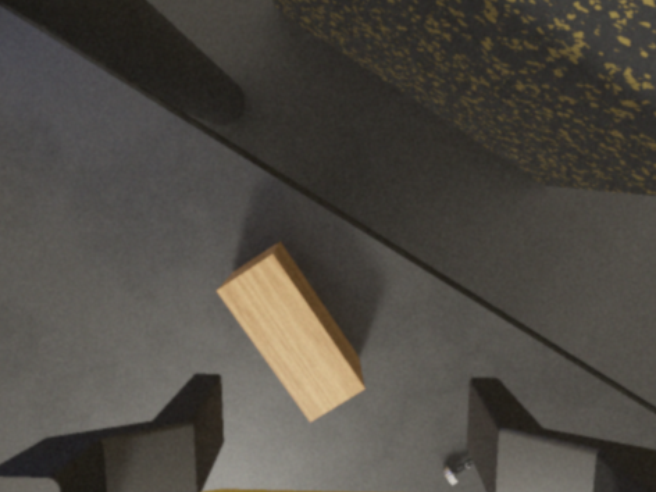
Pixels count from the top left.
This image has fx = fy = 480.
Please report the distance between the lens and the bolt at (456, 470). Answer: 0.272 m.
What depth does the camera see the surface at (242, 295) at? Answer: 0.222 m.
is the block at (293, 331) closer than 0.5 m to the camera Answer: Yes.
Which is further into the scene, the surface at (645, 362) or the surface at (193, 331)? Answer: The surface at (645, 362).
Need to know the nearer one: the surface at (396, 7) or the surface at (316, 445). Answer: The surface at (316, 445).
